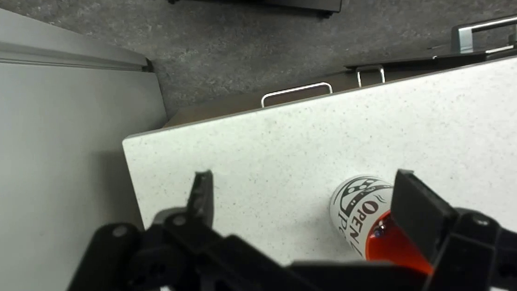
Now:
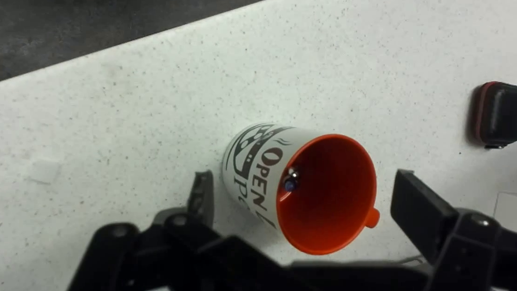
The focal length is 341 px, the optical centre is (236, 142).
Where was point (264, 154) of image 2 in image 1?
[364, 203]
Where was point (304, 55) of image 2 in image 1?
[415, 128]
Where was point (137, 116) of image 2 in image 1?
[279, 155]
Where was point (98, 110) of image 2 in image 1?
[256, 147]
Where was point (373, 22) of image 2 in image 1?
[488, 107]
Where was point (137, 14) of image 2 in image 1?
[275, 36]
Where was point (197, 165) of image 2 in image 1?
[313, 196]
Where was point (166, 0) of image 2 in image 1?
[302, 26]
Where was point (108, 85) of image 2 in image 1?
[265, 132]
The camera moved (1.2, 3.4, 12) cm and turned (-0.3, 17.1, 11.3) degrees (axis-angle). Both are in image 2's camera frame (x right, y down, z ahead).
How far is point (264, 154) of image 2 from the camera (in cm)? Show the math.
Match in image 1: (364, 203)
Lens distortion: small
Corrected for the turn = (364, 203) rotated by (0.3, -17.1, -11.3) degrees = (266, 182)
Disparity in y = 182 - 154 = 28 px
Pixels from centre = 182 - 142 = 40 px
Depth = (focal length * move down - pixels from centre * move ahead) / disparity = (341 * 3.4 - 40 * 12) / 28 = (1159.4 - 480) / 28 = 679.4 / 28 = 24.3 cm
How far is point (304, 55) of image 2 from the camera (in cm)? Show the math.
Match in image 1: (415, 128)
Lens distortion: small
Corrected for the turn = (415, 128) rotated by (0.3, -17.1, -11.3) degrees = (295, 106)
Disparity in y = 106 - 55 = 51 px
Pixels from centre = 106 - 142 = -36 px
Depth = (focal length * move down - pixels from centre * move ahead) / disparity = (341 * 3.4 - (-36) * 12) / 51 = (1159.4 - (-432)) / 51 = 1591.4 / 51 = 31.2 cm
